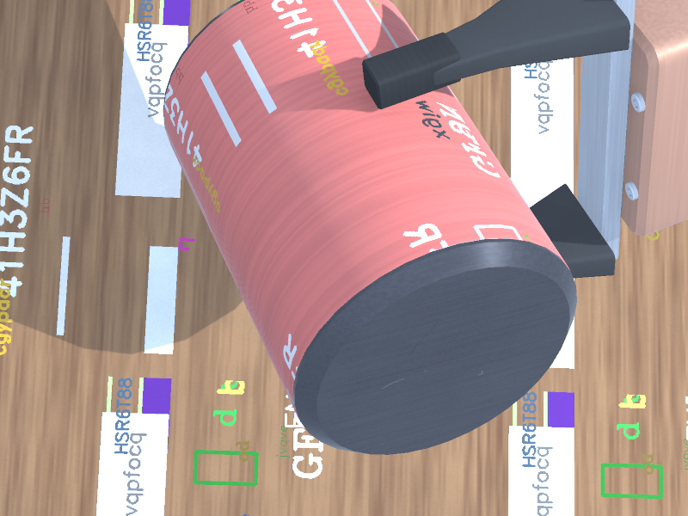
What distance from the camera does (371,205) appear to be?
35.5cm

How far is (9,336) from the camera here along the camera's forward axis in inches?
29.37

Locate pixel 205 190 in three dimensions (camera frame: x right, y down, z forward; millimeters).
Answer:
(-36, -17, 399)

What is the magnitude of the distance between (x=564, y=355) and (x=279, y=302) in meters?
0.417

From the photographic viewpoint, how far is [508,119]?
0.782 meters

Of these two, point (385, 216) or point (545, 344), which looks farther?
point (545, 344)

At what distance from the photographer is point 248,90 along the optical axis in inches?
15.31

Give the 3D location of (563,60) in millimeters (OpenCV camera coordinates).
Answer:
(112, -101, 790)

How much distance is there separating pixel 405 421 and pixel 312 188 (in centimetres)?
6.3

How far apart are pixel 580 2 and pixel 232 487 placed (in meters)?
0.416

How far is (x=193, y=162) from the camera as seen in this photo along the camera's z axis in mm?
404

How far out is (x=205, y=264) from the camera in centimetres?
75.9

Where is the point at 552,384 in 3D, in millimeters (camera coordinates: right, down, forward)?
(102, 62, 757)

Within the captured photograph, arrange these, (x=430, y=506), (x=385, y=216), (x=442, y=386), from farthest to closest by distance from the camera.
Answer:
1. (x=430, y=506)
2. (x=442, y=386)
3. (x=385, y=216)

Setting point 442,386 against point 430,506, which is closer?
point 442,386

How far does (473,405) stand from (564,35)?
0.094 metres

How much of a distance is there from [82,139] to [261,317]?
0.415 metres

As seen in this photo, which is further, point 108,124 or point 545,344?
point 108,124

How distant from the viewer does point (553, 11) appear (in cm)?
37.5

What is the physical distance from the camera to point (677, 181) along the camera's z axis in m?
0.419

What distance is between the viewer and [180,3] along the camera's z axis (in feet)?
2.573

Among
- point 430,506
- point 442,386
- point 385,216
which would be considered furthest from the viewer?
point 430,506

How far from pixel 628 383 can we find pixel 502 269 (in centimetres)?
42.5
